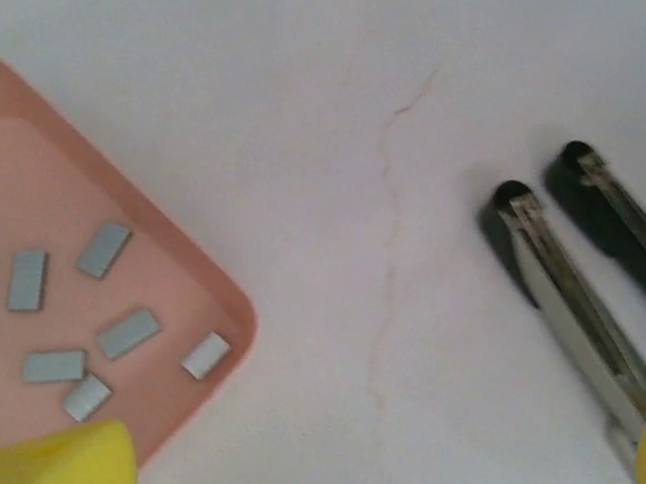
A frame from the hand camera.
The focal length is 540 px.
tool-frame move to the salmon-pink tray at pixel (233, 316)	left: 2.8 inches, then down: 2.7 inches, then forward: 5.7 inches
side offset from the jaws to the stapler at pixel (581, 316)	right: 3.9 inches
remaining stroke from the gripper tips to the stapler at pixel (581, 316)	6.2 inches
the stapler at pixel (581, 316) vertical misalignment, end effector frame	down: 3.0 inches
